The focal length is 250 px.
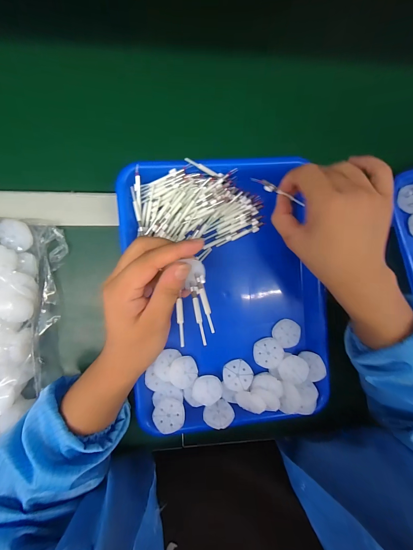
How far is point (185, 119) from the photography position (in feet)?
2.407

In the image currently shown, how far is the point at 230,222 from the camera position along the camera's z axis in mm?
327

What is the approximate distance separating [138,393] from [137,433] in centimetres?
7.1

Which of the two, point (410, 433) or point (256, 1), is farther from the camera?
point (256, 1)

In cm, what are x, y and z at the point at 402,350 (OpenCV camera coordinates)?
(19.9, 7.7, 25.7)

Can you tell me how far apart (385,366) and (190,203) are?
284mm

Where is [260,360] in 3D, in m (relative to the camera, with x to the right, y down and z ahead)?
(0.071, 0.114, 0.335)

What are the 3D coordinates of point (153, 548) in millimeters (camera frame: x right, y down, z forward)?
(-42, 220, 204)

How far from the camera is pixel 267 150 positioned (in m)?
0.733

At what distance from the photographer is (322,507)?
22.4cm

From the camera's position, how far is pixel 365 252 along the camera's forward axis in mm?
245

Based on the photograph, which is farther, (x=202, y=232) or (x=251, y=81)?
(x=251, y=81)

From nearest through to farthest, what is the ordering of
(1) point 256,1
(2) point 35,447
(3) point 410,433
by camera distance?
(2) point 35,447 → (3) point 410,433 → (1) point 256,1

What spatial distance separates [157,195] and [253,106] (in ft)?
1.829

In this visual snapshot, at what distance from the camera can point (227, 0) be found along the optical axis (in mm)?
584

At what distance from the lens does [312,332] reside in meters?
0.340

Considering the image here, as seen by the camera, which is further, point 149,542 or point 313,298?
point 313,298

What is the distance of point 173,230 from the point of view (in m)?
0.314

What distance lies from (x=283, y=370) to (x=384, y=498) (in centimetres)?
14.1

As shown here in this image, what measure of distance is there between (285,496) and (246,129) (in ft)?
2.602

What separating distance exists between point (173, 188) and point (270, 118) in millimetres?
545

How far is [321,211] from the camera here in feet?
0.791

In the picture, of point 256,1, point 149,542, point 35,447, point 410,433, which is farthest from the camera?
point 256,1
